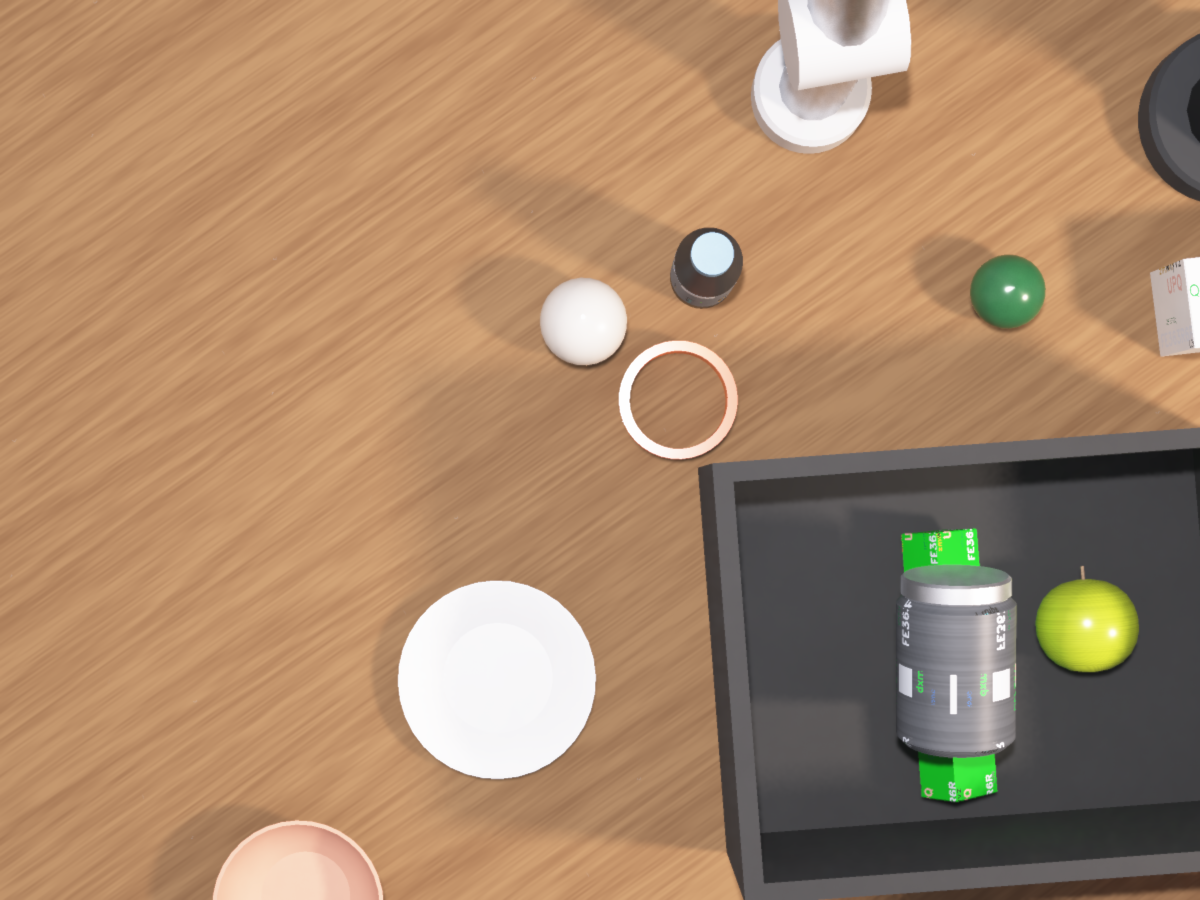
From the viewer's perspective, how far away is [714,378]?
4.340ft

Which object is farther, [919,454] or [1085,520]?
[1085,520]

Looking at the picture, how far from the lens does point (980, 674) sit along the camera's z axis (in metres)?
1.17

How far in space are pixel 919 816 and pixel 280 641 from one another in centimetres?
51.5

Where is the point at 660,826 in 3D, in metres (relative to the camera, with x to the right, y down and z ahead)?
(0.047, 0.293, 1.313)

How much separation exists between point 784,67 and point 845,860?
0.59 m

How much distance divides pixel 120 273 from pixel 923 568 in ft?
2.16

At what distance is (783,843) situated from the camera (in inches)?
49.83

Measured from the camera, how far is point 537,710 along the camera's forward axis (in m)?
1.31

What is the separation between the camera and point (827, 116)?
128.9 centimetres

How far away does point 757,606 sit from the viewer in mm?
1315

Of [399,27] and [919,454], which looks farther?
[399,27]

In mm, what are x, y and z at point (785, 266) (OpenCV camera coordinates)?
(146, -144, 1325)

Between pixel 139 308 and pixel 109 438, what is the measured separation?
0.343 ft

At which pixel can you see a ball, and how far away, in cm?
(1007,291), 126.9 cm

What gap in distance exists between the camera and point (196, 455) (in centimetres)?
132.1

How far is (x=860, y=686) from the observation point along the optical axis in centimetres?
131.3
